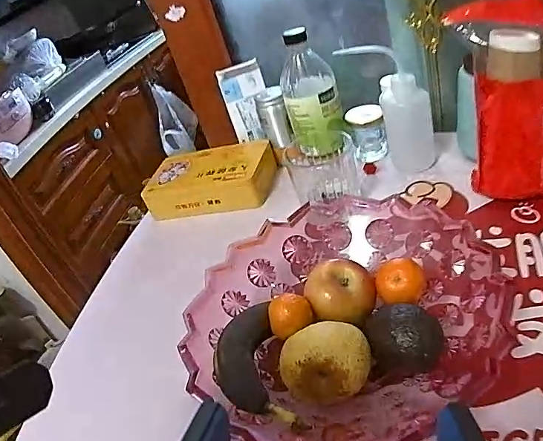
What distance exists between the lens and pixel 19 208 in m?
1.164

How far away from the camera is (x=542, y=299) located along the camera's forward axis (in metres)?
0.370

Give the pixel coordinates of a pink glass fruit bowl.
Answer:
(258, 243)

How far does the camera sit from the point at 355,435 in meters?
0.280

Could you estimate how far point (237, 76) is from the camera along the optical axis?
2.209ft

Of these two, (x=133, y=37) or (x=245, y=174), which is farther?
(x=133, y=37)

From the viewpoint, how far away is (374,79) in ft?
2.157

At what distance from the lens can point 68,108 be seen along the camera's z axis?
1.429 meters

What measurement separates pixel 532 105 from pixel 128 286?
0.530m

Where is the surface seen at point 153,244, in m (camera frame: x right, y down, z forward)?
(-0.168, 0.031, 0.631)

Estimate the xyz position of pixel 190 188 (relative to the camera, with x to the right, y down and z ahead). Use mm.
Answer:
(-113, -46, 627)

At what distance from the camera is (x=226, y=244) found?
0.577 m

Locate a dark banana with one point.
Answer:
[239, 354]

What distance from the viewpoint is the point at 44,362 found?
1.360m

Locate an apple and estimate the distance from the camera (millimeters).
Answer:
[341,291], 381 millimeters

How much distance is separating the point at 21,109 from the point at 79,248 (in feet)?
1.686

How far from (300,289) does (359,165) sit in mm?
251

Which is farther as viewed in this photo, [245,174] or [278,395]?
[245,174]

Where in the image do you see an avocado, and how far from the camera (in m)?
(404, 339), 0.325 m

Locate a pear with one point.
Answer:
(324, 361)

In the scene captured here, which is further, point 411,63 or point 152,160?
point 152,160

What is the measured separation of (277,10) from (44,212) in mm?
1044
